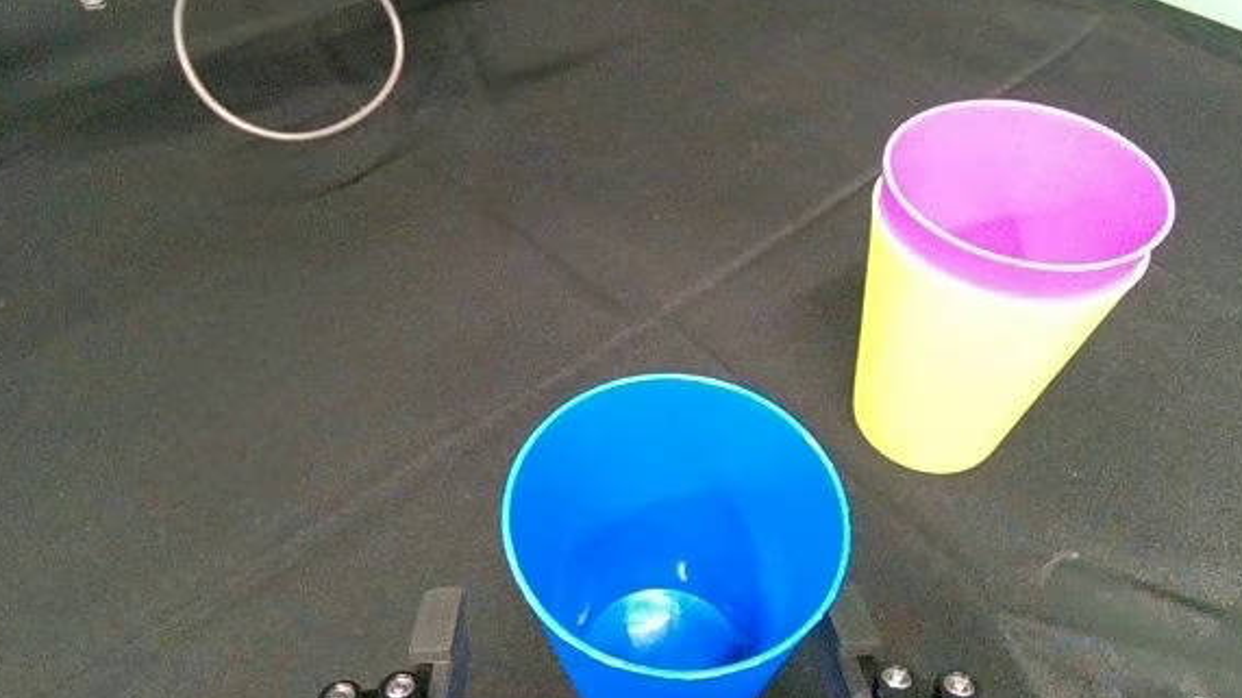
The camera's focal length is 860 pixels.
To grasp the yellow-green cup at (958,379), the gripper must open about 0.06 meters.
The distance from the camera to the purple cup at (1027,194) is 0.23 meters.
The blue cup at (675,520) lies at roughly 0.21 meters from the camera.
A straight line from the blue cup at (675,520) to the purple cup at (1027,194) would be 0.13 meters long.
